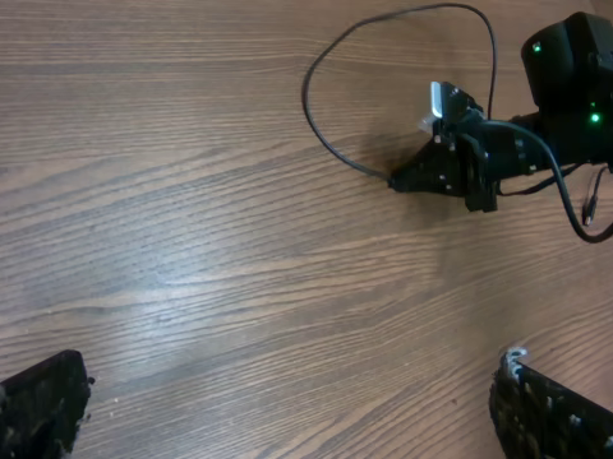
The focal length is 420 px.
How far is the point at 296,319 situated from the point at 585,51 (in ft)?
1.155

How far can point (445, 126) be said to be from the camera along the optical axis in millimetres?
378

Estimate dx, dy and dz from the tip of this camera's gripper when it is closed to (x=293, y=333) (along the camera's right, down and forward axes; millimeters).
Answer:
(-10, 67, 307)

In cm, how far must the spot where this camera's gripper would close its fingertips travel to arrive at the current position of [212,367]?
29.4

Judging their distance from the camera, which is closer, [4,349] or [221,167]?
[4,349]

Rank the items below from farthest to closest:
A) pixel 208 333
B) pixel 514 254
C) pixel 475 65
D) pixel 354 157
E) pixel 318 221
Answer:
pixel 475 65 > pixel 514 254 > pixel 354 157 > pixel 318 221 > pixel 208 333

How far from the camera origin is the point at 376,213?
47.3cm

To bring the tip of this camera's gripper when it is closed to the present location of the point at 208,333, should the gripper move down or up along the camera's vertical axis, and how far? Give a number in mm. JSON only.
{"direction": "down", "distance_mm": 59}

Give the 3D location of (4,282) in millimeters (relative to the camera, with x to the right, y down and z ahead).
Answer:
(-234, 41, 312)

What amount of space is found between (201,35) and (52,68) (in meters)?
0.147

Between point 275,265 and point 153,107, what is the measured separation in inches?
7.55

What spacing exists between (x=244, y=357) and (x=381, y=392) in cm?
15.2

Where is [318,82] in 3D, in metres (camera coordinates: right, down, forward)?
(0.014, -0.170, 0.480)

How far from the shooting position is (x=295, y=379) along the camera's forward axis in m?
0.393

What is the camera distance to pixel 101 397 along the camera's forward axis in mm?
323

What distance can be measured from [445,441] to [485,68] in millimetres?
508

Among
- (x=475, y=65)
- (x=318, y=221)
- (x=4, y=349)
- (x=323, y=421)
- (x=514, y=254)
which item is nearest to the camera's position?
(x=4, y=349)

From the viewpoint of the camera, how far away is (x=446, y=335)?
478 mm

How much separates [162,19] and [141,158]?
154mm

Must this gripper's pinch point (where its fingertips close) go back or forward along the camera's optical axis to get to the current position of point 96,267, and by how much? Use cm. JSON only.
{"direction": "forward", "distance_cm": 24.7}

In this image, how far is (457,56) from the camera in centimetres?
59.3

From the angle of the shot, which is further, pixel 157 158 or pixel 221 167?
pixel 221 167

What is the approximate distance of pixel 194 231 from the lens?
383 millimetres

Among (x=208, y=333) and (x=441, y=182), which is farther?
(x=441, y=182)

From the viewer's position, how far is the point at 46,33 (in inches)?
14.37

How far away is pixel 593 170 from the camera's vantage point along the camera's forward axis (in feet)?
2.205

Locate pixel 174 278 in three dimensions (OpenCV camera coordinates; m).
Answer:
(-0.118, 0.044, 0.366)
